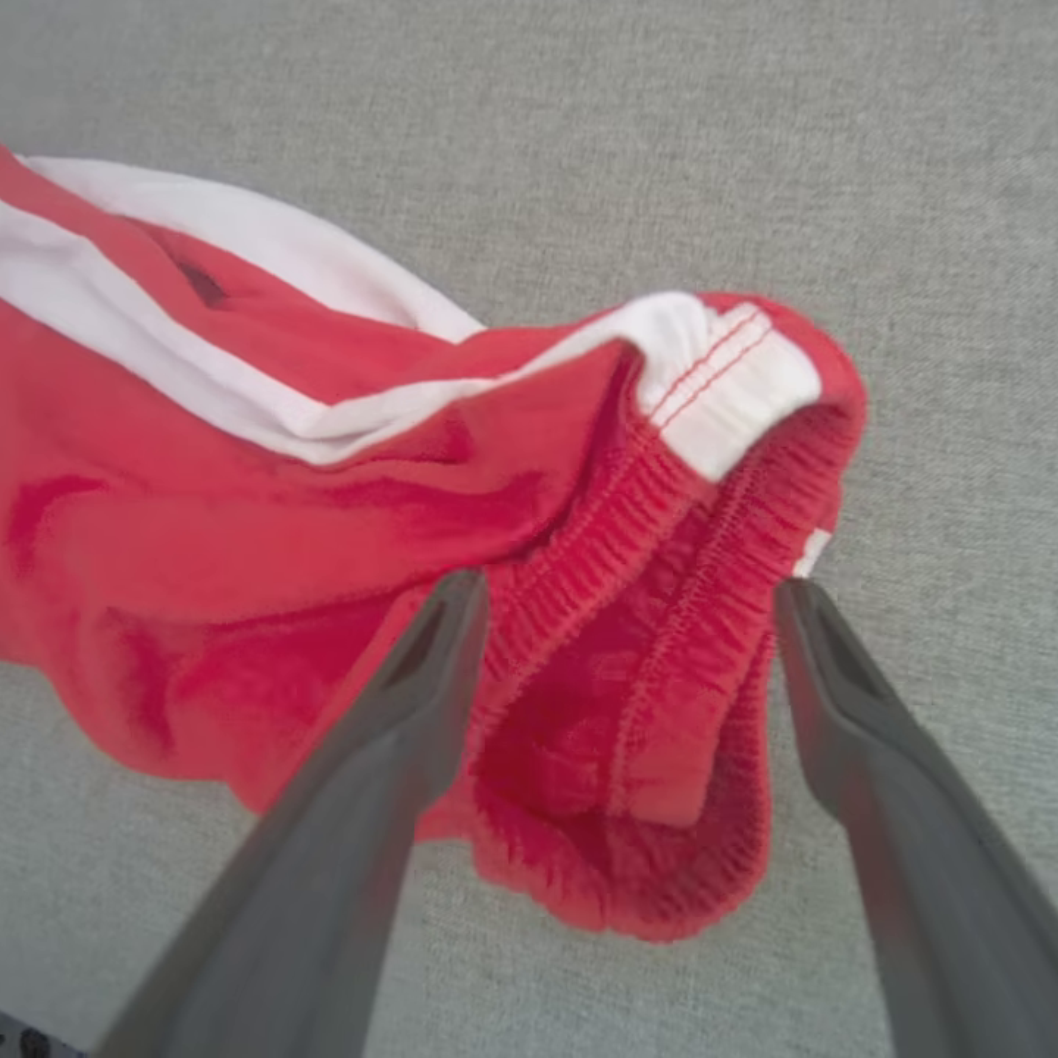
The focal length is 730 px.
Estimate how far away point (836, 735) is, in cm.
8.3
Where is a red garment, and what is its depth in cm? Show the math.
Position in the image: (174, 431)
Endpoints: (236, 790), (364, 244)
Size in the image = sqrt((364 - 236)^2 + (790 - 244)^2) = 561 px
Physical size: about 13.2 cm
Distance from the camera = focal length * physical size / size in the image = 730 * 13.2 / 561 = 17.2 cm
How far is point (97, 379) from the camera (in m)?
0.181
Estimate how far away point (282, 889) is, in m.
0.060
